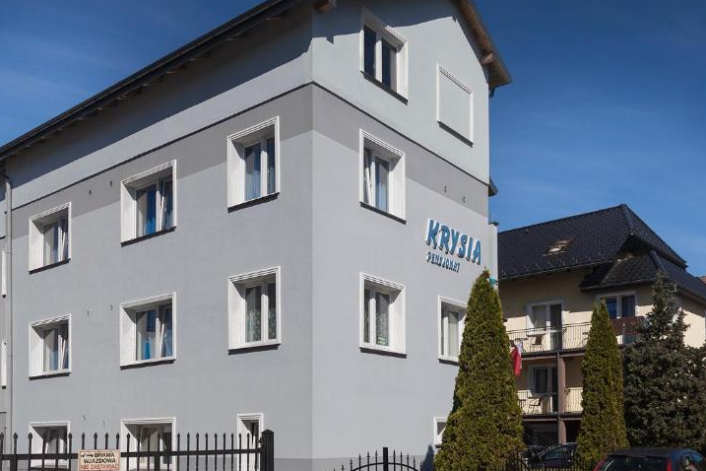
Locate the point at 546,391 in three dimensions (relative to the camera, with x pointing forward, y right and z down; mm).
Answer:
(36781, 8060, 6482)

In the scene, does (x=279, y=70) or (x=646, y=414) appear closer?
(x=279, y=70)

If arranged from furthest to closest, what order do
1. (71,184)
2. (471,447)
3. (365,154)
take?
(71,184) → (365,154) → (471,447)

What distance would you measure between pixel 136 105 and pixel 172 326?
540cm

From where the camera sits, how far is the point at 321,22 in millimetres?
17146

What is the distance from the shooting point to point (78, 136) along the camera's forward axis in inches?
890

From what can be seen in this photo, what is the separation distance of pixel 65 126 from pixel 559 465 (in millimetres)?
14290

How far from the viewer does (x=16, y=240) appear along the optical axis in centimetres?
2471

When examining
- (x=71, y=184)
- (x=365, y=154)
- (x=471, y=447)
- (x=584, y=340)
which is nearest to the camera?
(x=471, y=447)

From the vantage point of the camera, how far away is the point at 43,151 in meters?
23.9

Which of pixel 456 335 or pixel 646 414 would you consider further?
pixel 646 414

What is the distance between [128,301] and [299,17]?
7.56m

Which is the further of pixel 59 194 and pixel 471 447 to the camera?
pixel 59 194

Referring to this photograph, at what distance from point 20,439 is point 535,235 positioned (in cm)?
2490

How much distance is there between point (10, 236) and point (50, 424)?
5.66m

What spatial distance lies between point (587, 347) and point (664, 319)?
6.27m

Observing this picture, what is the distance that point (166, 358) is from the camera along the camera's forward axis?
19.0 metres

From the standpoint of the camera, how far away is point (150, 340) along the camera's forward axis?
2014 centimetres

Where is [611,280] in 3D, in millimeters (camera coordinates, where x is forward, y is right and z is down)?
(34745, 10188, 1760)

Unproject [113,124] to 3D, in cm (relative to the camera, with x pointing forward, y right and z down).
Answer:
(2150, -569, -264)

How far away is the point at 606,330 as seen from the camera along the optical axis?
72.6 ft

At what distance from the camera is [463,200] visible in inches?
850

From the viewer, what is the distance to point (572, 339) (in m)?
35.8
